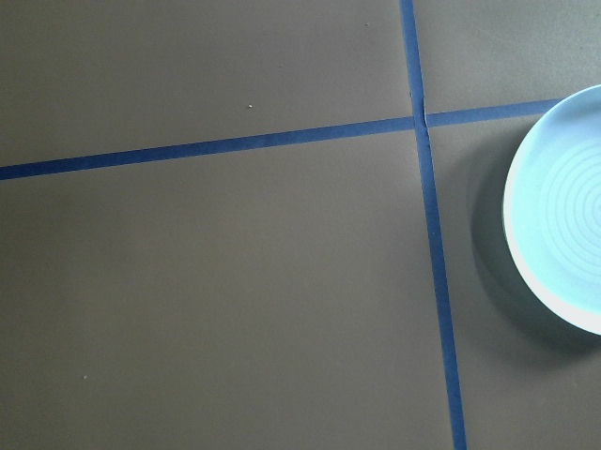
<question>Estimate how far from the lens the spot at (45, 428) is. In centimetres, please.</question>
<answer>About 34.3 centimetres</answer>
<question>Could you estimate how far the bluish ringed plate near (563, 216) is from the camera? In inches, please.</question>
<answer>About 13.3 inches</answer>
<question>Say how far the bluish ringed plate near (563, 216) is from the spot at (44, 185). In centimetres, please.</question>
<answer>About 40.2 centimetres</answer>
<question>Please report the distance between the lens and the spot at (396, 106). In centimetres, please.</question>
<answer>About 34.4 centimetres</answer>
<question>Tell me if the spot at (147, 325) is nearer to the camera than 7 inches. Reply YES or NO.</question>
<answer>NO</answer>
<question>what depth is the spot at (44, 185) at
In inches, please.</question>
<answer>About 13.6 inches</answer>
